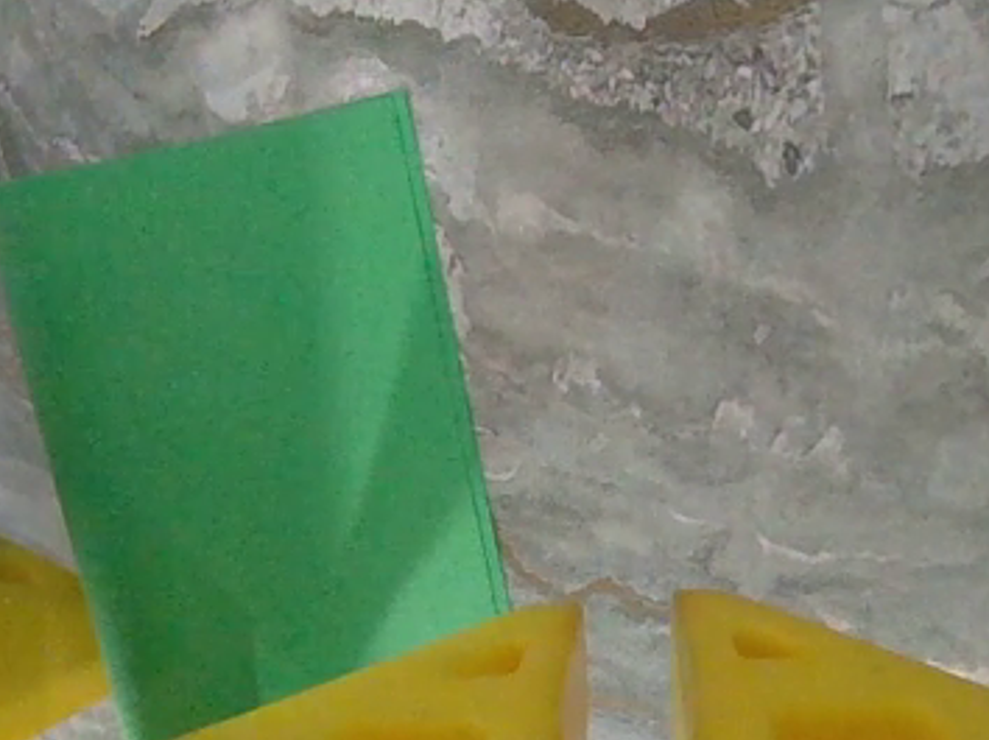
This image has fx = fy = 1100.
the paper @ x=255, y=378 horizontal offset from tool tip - left: 6 centimeters
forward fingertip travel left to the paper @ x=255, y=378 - 7 centimeters
